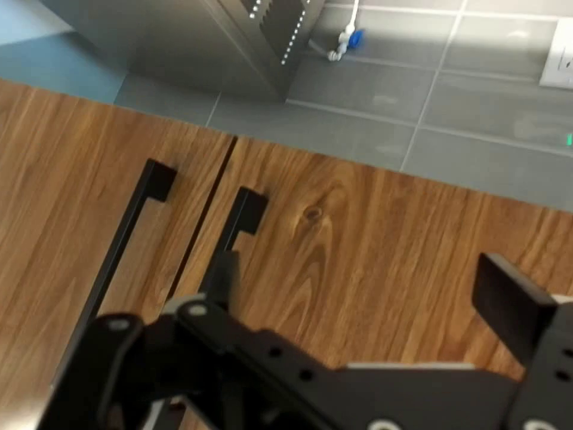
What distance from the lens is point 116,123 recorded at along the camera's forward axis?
474 mm

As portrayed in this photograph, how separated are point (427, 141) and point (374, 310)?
460 mm

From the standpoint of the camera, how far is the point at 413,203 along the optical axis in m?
0.313

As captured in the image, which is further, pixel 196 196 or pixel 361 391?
pixel 196 196

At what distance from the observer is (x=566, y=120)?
24.82 inches

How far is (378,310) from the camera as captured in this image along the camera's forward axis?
1.012 feet

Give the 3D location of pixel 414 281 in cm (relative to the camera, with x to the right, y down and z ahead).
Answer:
(8.7, 4.5, 30.2)

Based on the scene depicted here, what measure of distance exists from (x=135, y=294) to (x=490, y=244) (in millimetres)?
304

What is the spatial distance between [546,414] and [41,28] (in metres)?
0.970

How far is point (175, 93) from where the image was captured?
0.931 metres

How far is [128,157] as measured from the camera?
17.87 inches

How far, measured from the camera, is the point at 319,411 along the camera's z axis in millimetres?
73

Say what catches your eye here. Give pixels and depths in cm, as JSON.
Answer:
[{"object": "wooden door", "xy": [401, 251], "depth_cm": 31.0}, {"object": "black handle", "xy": [242, 213], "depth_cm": 34.4}]

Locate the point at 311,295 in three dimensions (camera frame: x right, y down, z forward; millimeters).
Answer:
(19, 61, 333)

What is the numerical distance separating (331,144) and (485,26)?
30.2cm

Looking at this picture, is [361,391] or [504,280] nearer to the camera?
[361,391]

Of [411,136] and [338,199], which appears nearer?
[338,199]

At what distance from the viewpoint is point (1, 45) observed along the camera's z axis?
0.755 metres
